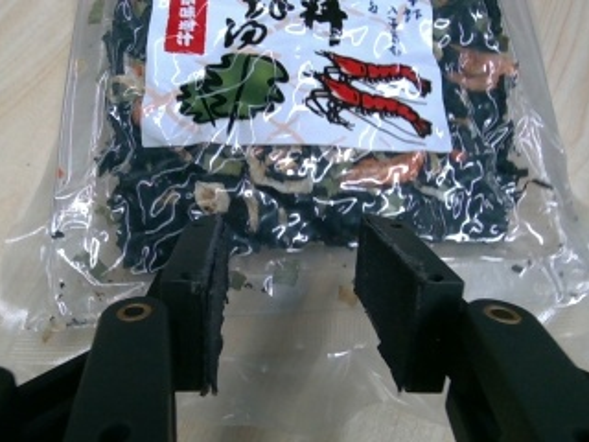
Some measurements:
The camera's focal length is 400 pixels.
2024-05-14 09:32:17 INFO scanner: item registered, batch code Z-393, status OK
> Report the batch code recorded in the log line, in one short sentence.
The batch code is Z-393.
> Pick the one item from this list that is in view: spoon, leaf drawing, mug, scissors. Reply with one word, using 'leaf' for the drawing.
Leaf
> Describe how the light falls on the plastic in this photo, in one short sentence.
Bright light makes shiny white reflections on the clear plastic.
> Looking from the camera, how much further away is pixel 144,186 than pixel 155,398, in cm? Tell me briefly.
About 7 centimetres.
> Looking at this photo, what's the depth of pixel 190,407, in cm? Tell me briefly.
About 11 centimetres.
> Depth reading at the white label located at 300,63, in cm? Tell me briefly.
Around 14 centimetres.
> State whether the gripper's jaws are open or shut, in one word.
Open
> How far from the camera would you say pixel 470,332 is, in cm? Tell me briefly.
Around 7 centimetres.
